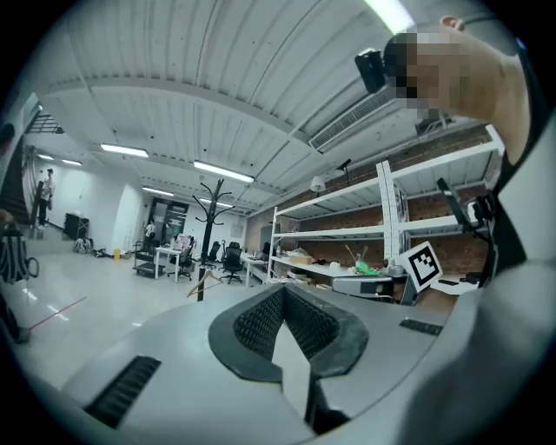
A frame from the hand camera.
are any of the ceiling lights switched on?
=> yes, several are on
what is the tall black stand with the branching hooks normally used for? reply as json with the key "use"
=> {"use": "hanging coats, hats and bags"}
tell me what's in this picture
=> a fisheye view over a gripper's dark textured jaws shows a big white workshop or office with shelves along a brick wall, desks and chairs further back, and a person with a blurred face close by on the right.
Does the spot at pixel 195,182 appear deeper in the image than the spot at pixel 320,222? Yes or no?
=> Yes.
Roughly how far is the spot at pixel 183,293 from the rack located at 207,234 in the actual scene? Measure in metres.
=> 2.33 m.
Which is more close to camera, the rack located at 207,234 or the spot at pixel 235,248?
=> The rack located at 207,234.
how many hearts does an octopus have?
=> an octopus has three hearts.
